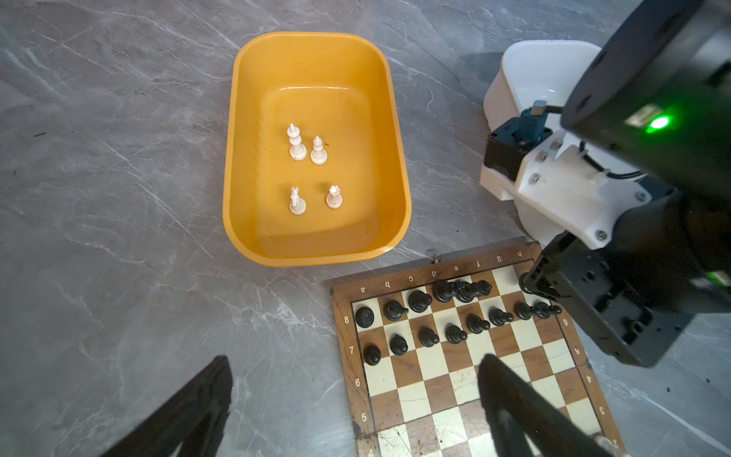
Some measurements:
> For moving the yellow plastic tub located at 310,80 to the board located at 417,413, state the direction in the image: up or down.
down
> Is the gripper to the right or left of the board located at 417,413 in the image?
left
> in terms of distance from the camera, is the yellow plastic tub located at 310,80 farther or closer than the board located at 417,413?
farther
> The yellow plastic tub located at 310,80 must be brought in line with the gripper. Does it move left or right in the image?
right
